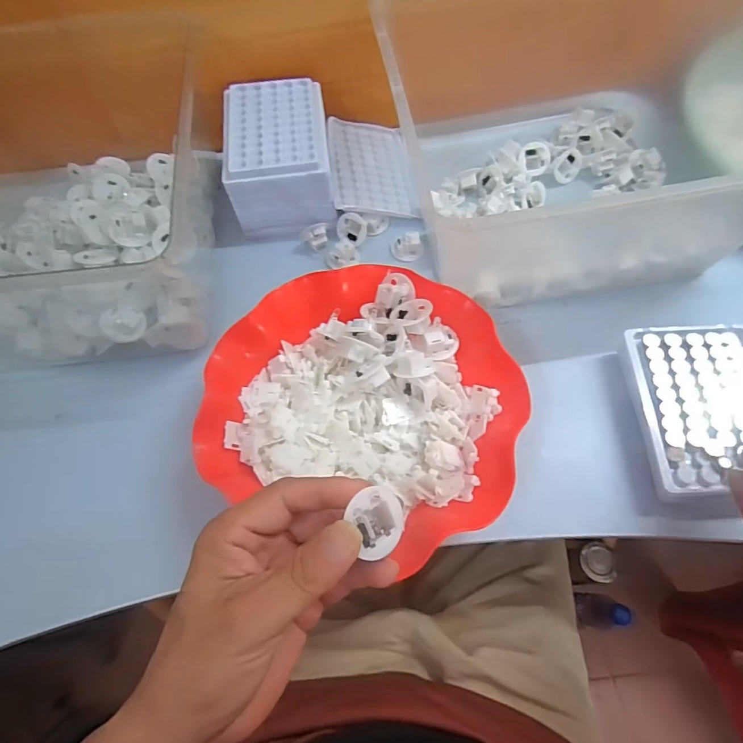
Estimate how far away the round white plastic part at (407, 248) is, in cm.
45.4
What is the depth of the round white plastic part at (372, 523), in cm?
21.9
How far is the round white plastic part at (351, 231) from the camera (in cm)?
46.5
